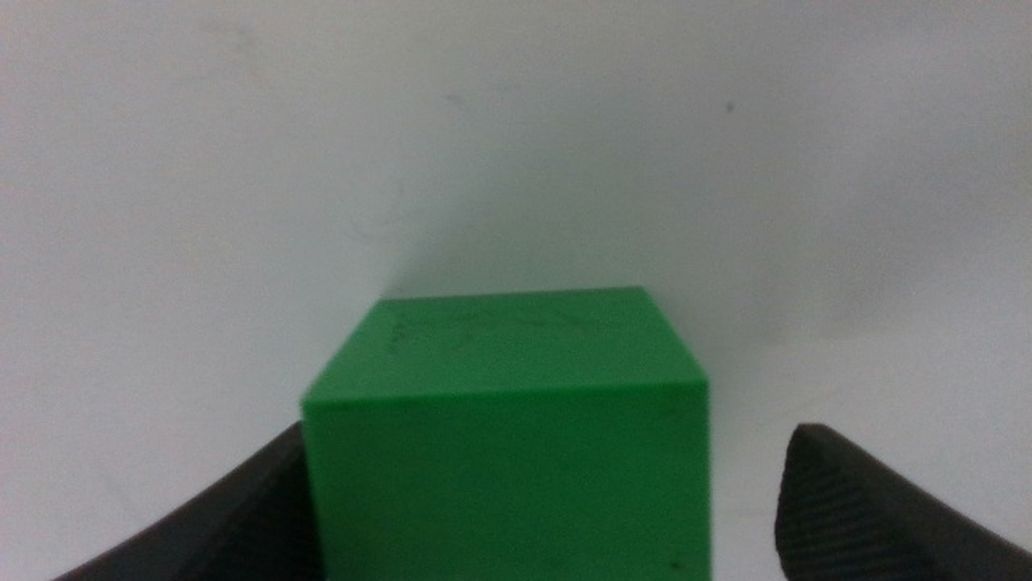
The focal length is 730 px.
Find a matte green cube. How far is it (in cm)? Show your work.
Position in the image: (507, 433)
Opposite edges: (305, 436), (707, 432)
Apparent size = sqrt((707 - 305)^2 + (436 - 432)^2) = 402 px
Actual size ≈ 5.3 cm
Depth = focal length * actual size / apparent size = 730 * 5.3 / 402 = 9.6 cm
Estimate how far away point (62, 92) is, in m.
0.13
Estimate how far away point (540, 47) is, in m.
0.13
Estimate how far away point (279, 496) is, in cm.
9.6
